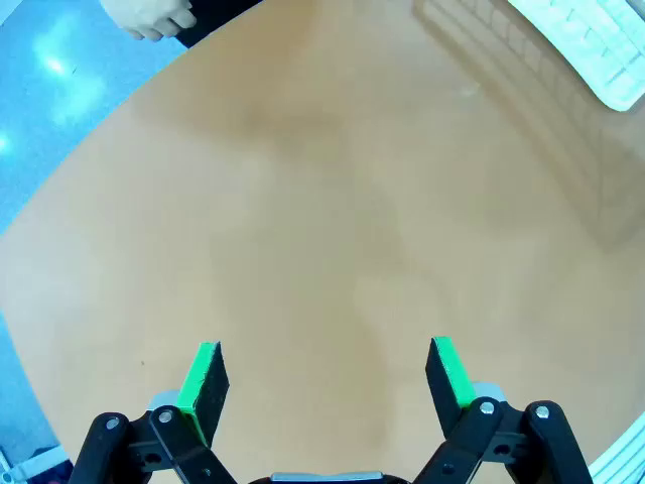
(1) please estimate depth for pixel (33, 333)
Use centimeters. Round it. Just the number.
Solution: 33
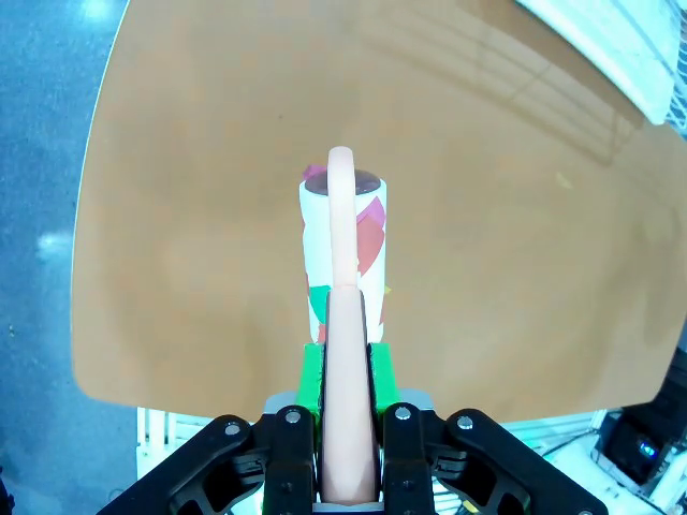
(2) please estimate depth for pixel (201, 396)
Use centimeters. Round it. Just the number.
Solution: 41
